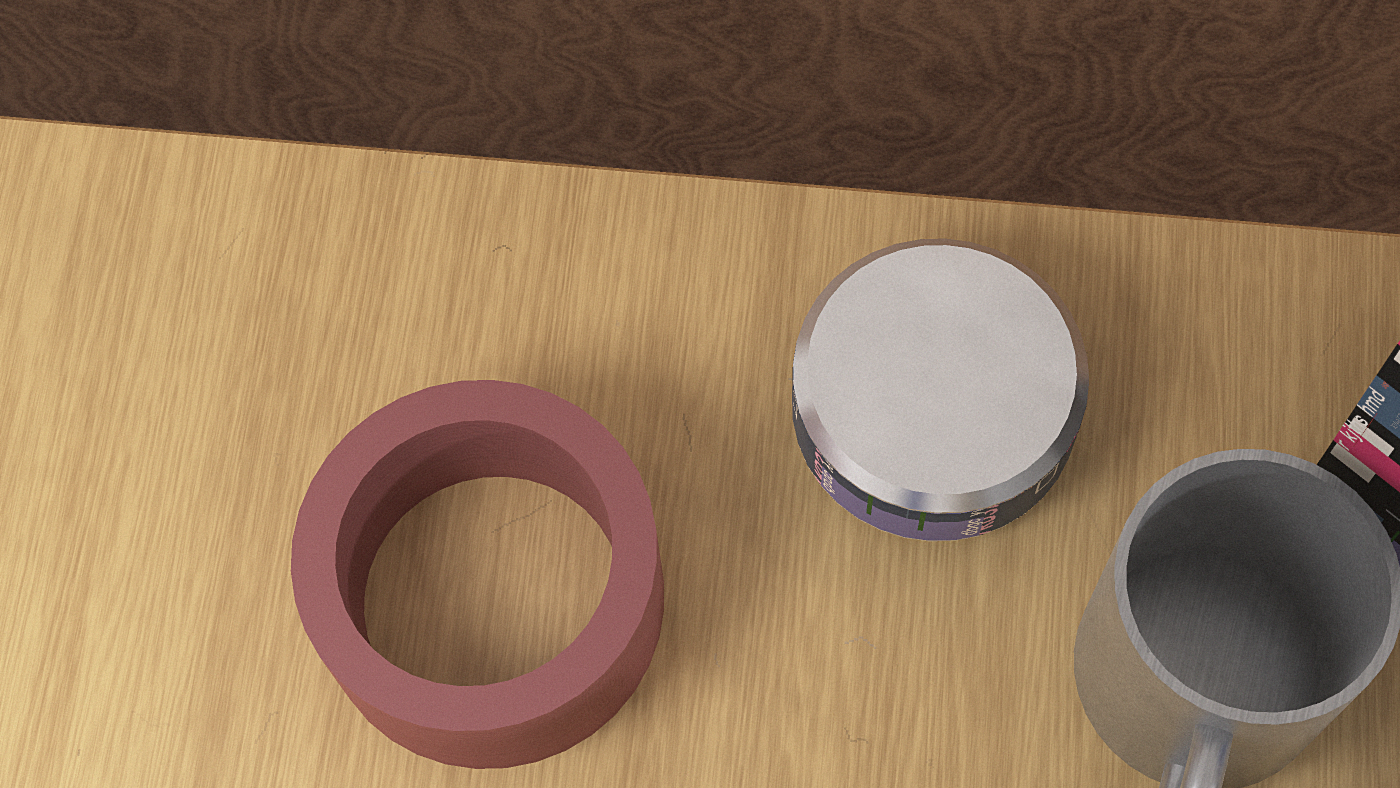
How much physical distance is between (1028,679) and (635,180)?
7.78 inches

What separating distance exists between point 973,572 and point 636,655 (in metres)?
0.105

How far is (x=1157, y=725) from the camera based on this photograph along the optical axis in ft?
1.969

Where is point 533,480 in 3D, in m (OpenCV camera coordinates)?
(-0.050, 0.026, 0.682)

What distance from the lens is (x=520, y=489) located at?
2.238 feet

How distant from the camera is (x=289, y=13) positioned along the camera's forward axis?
1062 millimetres

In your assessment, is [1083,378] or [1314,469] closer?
[1314,469]

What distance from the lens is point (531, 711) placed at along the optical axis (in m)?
0.609

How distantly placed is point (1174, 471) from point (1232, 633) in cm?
8.7

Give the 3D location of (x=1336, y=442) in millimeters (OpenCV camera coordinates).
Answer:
(168, 13, 605)

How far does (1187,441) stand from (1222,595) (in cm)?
4.9

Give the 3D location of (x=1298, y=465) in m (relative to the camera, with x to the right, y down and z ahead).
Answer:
(0.154, 0.018, 0.590)

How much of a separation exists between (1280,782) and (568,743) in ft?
0.659

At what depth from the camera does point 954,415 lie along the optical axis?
2.131 feet

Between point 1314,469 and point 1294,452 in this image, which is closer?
point 1314,469

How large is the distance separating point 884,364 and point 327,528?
0.538ft

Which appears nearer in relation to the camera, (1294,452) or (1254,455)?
(1254,455)

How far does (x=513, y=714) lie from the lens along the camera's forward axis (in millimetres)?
608

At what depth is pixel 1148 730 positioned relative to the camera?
0.609 metres

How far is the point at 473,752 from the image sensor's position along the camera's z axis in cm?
63.2

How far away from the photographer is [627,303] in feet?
2.307
